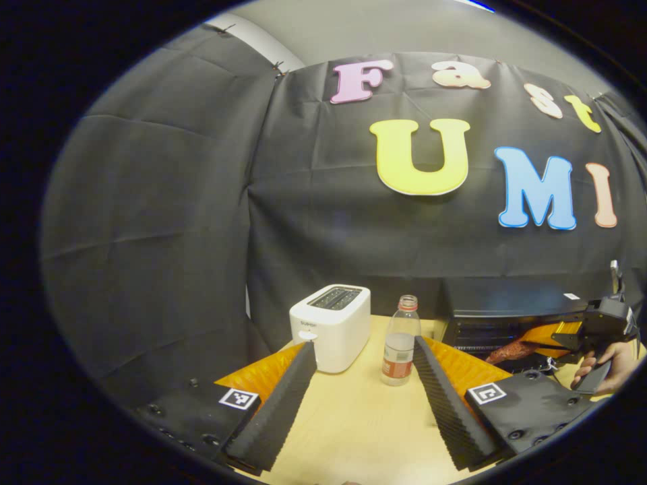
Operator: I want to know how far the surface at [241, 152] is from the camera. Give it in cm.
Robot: approx. 73.6 centimetres
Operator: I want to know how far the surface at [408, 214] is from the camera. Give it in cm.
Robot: approx. 63.3 centimetres
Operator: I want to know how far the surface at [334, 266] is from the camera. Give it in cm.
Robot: approx. 74.4 centimetres
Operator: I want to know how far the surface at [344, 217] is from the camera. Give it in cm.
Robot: approx. 71.5 centimetres
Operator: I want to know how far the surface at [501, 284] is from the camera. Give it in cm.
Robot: approx. 38.0 centimetres
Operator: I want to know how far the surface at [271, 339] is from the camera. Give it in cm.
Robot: approx. 89.0 centimetres
